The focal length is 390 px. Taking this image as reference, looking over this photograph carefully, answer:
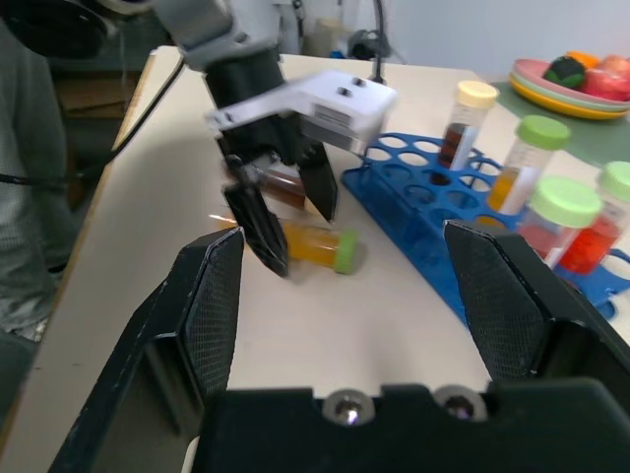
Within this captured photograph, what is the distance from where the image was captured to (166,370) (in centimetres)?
6.4

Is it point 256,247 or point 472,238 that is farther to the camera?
point 256,247

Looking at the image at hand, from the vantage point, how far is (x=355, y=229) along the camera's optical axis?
346 millimetres

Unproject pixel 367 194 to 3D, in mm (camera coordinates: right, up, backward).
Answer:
(53, 39, -371)

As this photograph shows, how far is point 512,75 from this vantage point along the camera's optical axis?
0.634 meters

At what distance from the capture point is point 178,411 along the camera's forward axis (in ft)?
0.221

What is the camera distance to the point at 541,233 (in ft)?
0.696

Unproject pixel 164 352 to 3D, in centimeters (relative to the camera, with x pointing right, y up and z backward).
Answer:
(-2.3, -1.9, -6.2)

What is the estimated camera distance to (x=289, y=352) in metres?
0.245

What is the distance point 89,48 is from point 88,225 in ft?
0.462

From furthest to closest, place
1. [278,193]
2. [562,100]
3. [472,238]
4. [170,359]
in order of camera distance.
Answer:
[562,100] > [278,193] > [472,238] > [170,359]

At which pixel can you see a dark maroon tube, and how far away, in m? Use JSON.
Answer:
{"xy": [285, 184], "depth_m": 0.343}

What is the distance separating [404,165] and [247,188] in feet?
0.530

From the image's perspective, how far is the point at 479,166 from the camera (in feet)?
1.267

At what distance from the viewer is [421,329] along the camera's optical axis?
271 mm

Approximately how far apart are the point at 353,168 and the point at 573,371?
0.348 metres

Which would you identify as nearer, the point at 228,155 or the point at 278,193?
the point at 228,155
